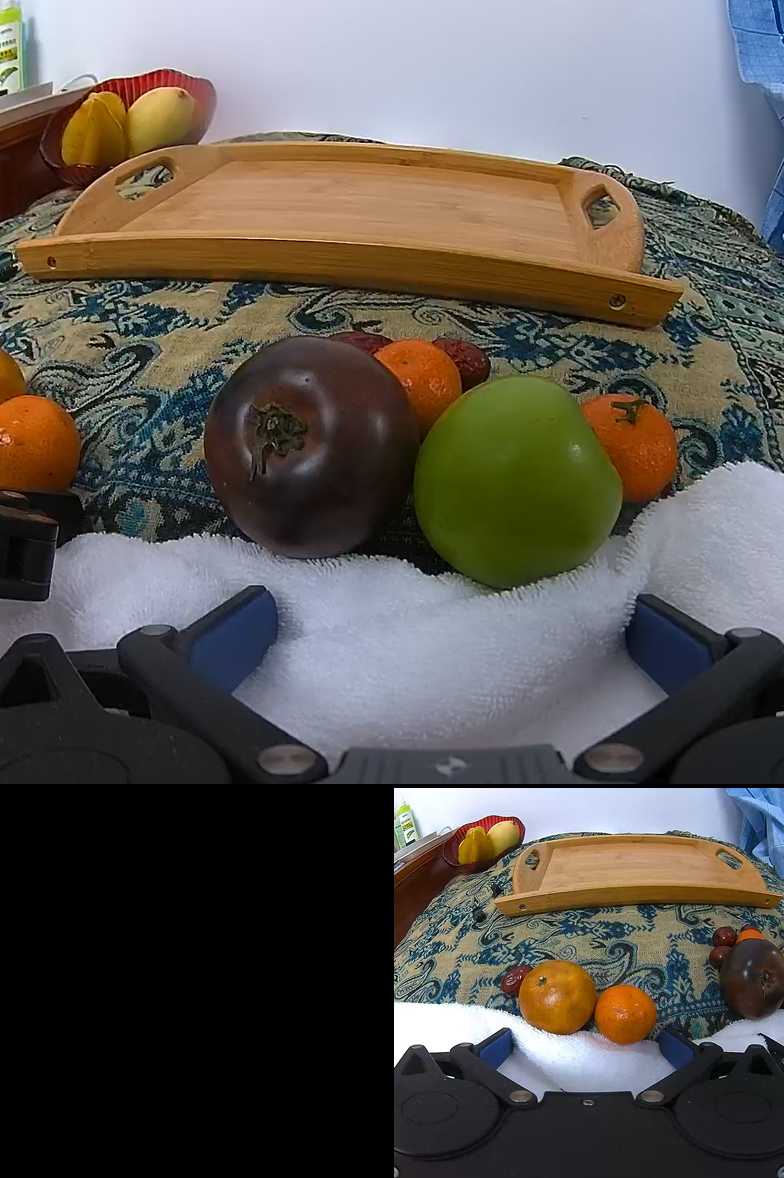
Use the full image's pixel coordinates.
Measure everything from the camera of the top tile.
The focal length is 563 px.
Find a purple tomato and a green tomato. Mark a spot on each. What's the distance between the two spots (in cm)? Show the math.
Purple tomato: at (310, 447), depth ≈ 14.4 cm
Green tomato: at (517, 481), depth ≈ 13.6 cm
Difference across the image ≈ 5.4 cm
Depth difference = 14.4 - 13.6 = 0.8 cm
Total distance = sqrt(difference across the image^2 + depth difference^2) = sqrt(5.4^2 + 0.8^2) = 5.5 cm
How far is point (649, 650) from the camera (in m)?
0.129
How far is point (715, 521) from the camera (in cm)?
15.1
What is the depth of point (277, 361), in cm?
15.1
